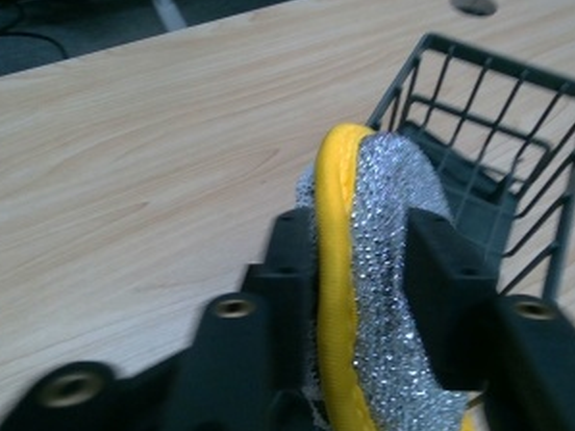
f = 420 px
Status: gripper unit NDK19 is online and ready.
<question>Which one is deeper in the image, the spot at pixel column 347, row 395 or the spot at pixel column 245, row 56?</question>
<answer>the spot at pixel column 245, row 56</answer>
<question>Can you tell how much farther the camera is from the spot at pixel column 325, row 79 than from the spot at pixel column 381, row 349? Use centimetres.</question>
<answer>approximately 25.5 cm</answer>
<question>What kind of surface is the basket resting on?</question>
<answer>A light wood-grain tabletop</answer>
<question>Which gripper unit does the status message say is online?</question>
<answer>The status message says gripper unit NDK19 is online.</answer>
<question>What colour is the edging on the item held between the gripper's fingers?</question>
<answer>The edging is yellow.</answer>
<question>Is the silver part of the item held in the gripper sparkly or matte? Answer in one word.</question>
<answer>Sparkly</answer>
